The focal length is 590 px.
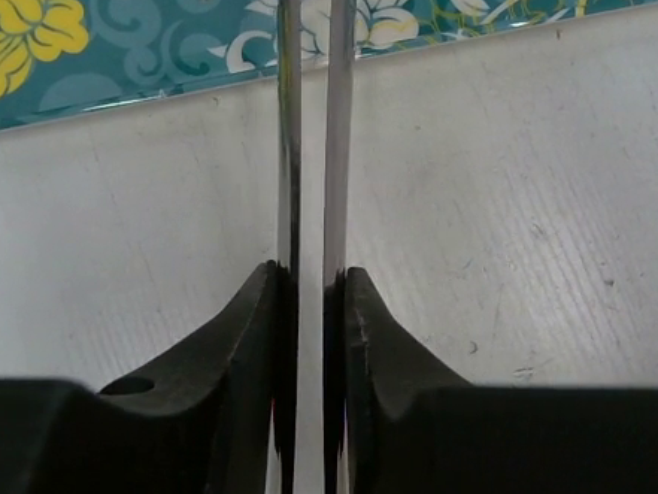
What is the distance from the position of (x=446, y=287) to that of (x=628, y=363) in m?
0.071

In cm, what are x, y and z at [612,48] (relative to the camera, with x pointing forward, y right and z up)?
(21.7, 10.9, 7.6)

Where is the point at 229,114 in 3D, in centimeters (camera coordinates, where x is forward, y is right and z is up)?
(20.6, -3.5, 4.7)

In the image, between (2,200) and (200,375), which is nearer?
(200,375)

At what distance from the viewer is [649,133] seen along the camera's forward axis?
0.705ft

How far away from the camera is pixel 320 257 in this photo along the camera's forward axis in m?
0.203

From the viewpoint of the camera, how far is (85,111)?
0.199 meters

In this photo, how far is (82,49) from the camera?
201 millimetres

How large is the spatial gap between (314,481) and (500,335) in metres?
0.080

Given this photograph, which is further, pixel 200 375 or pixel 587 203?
pixel 587 203

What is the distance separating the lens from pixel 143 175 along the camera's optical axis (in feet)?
0.662

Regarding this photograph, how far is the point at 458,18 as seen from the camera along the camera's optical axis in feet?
0.690

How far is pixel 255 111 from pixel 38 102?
7.4cm

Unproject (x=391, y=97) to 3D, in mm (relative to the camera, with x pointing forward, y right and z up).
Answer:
(210, 23, 54)

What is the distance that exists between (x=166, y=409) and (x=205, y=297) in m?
0.138

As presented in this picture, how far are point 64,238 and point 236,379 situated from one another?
0.442 feet

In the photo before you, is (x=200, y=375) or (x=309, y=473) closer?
(x=200, y=375)

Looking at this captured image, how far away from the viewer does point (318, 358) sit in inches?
7.88

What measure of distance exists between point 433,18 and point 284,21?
0.055 meters

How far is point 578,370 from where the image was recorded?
0.671 ft

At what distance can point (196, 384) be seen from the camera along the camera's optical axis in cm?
7.8
